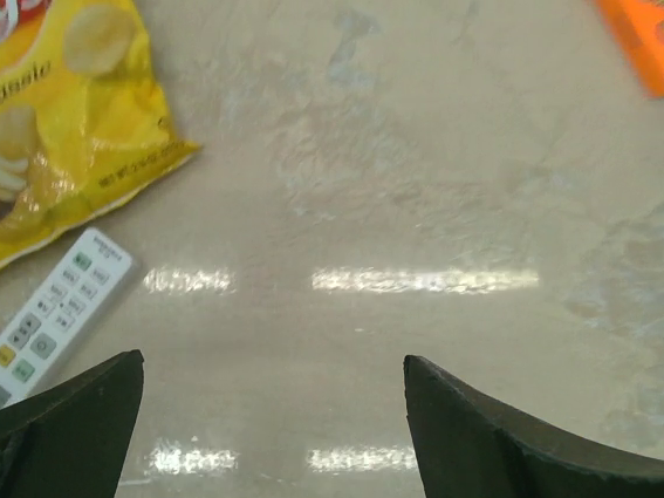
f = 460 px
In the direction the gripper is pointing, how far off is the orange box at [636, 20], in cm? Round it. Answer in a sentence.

The forward offset of the orange box at [636, 20] from the gripper's fingertips along the gripper's pointing direction is 24 cm.

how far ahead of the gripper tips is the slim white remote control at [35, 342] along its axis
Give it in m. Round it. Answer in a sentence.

For the fingertips to be even with the slim white remote control at [35, 342], the arm must advance 0.07 m.

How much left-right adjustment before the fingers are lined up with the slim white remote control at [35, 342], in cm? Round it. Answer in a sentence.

Relative to the jaws, the side-to-side position of the slim white remote control at [35, 342] is 14 cm left.

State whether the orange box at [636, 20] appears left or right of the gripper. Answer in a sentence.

Aligning the TCP with the orange box at [636, 20] requires a shift to the right.

